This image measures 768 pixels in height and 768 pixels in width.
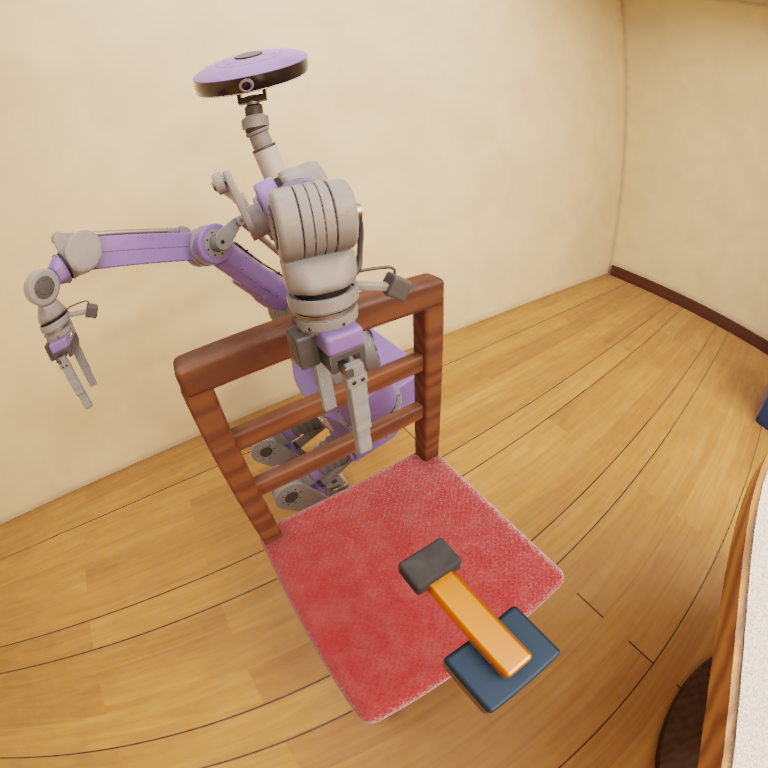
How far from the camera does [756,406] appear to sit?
1.491m

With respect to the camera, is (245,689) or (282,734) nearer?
(282,734)

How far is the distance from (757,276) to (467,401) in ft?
9.558

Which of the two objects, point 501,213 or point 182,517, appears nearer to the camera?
point 182,517

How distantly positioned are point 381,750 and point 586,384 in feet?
6.273

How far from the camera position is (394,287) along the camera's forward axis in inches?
14.27

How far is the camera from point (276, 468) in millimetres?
624

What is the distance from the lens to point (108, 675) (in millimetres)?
712

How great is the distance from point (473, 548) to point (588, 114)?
3.153 metres

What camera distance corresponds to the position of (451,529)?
68.0 centimetres

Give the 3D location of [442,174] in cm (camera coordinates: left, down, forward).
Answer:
(-31.1, -111.4, 171.3)

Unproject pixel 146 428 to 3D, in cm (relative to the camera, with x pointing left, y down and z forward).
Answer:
(115.0, 21.5, 150.8)

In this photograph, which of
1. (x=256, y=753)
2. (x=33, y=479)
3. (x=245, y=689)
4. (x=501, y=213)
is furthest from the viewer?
(x=501, y=213)

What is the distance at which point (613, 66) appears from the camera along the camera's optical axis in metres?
1.871

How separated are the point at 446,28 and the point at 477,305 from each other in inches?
68.99

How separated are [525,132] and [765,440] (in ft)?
7.868

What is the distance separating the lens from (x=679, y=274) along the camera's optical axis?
2539 mm

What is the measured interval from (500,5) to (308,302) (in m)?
2.455

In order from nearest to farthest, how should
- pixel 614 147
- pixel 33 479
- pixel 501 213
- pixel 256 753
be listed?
pixel 256 753 → pixel 33 479 → pixel 501 213 → pixel 614 147

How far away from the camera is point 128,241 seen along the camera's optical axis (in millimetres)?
590

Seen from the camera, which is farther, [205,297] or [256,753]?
[205,297]

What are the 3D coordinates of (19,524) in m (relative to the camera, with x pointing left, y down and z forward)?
(1.953, 0.753, 1.155)

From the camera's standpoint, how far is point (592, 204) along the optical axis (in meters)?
2.561
